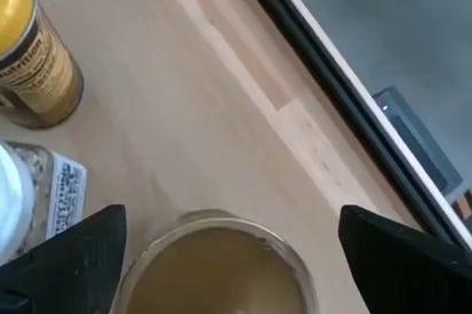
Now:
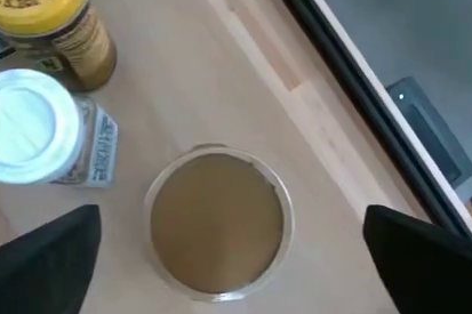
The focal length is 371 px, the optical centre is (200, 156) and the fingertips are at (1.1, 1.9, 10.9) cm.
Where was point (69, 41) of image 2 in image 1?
[14, 75]
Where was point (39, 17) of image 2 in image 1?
out of view
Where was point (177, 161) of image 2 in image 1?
[159, 238]
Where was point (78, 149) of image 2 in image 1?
[22, 225]
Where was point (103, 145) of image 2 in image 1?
[65, 202]
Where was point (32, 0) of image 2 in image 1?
out of view
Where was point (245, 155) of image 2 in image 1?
[247, 225]
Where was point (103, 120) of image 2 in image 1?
[63, 170]
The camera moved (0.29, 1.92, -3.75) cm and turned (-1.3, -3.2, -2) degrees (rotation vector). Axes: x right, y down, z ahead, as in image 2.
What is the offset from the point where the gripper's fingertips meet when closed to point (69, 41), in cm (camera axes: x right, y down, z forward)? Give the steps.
Match in image 1: (14, 75)
Lens distortion: small
Corrected for the turn = (14, 75) rotated by (1.3, 3.2, 2) degrees = (41, 62)
Disparity in x = 41 - 69 = -28 px
Pixels from centre = 41 - 200 = -159 px
Depth = (focal length * move right - pixels from centre * move ahead) / disparity = (371 * 0.29 - (-159) * (-3.75)) / (-28) = (107.59 - 596.25) / (-28) = -488.66 / (-28) = 17.5 cm
Right of the camera = (x - centre x) * depth / focal length = (69 - 200) * 17.5 / 371 = -6.2 cm
Down from the camera = (y - centre y) * depth / focal length = (41 - 156) * 17.5 / 371 = -5.4 cm
Offset = (right, down, depth) - fingertips = (-6.2, -5.4, 17.5) - (1.1, 1.9, 10.9) = (-7.3, -7.3, 6.6) cm
Between the fingers? no
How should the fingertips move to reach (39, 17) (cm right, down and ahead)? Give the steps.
Match in image 1: out of view, so can't triangulate
Estimated depth: about 14.4 cm
Right of the camera = (x - centre x) * depth / focal length = (39 - 200) * 14.4 / 371 = -6.2 cm
Down from the camera = (y - centre y) * depth / focal length = (17 - 156) * 14.4 / 371 = -5.4 cm
Offset = (right, down, depth) - fingertips = (-6.2, -5.4, 14.4) - (1.1, 1.9, 10.9) = (-7.3, -7.3, 3.5) cm
Between the fingers? no
